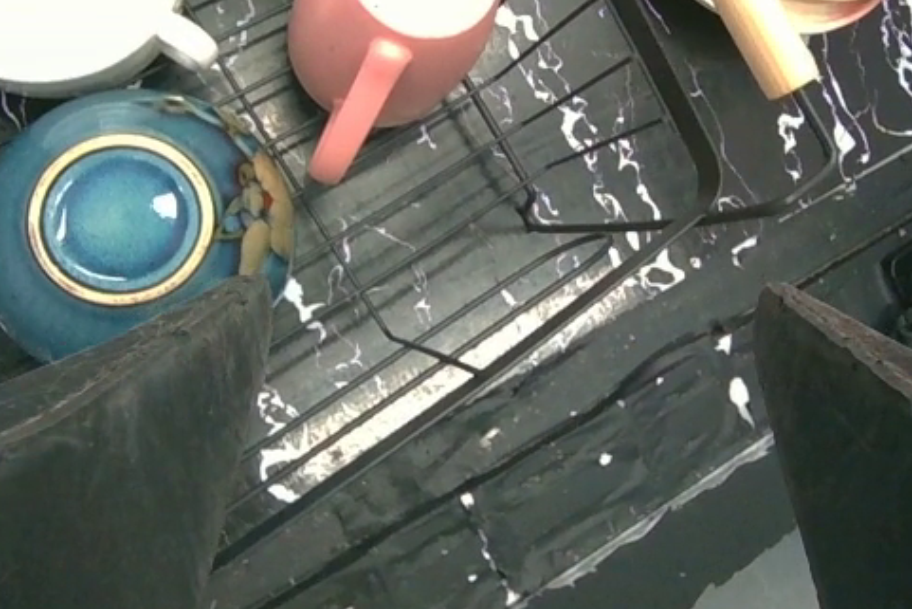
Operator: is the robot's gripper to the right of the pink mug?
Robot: Yes.
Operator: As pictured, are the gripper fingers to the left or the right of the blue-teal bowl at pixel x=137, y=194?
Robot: Right.
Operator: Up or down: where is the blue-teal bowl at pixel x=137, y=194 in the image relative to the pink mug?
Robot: Down.
